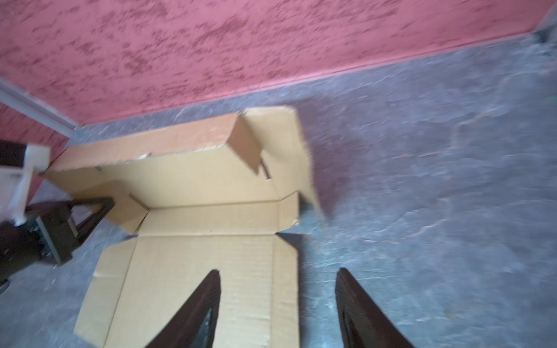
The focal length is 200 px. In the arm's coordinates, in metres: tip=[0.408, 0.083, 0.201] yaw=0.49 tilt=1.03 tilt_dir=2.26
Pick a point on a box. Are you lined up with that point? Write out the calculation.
Box: pixel (196, 271)
Where the gripper would land if it went straight down: (320, 286)
Gap right in the image ≈ -0.185 m
Gap up in the image ≈ 0.021 m
Image right, in the arm's axes = (cos(yaw), sin(yaw)) = (cos(0.49), sin(0.49)) = (0.882, 0.471)
Image up, in the arm's axes = (-sin(yaw), cos(yaw)) = (-0.471, 0.882)
Move = gap right × image right + gap up × image up = -0.185 × (0.882, 0.471) + 0.021 × (-0.471, 0.882) = (-0.173, -0.069) m
Target = tip + move = (0.408, 0.083) + (-0.173, -0.069) = (0.235, 0.014) m
Length of the move = √((-0.173)² + (-0.069)²) = 0.186 m
Lined up (within 0.02 m)? 0.186 ≥ 0.02, so no
